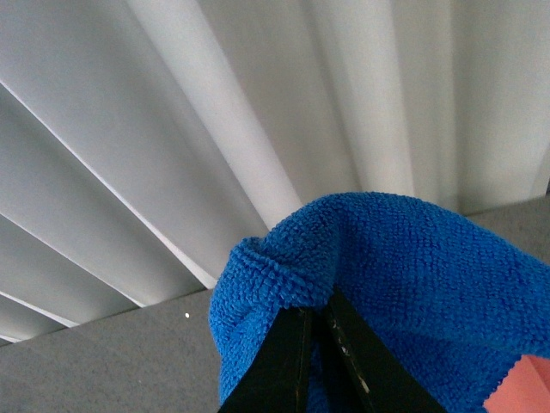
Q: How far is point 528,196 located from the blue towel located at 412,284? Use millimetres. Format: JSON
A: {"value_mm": 482}
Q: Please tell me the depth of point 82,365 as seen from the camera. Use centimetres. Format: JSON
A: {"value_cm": 59.6}
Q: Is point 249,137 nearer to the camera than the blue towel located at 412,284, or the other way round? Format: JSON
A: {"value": "blue towel located at 412,284"}
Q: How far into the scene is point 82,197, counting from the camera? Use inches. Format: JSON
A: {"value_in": 18.4}
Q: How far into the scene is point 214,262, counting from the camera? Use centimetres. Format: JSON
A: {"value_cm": 54.4}
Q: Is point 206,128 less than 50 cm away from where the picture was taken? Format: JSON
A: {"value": true}
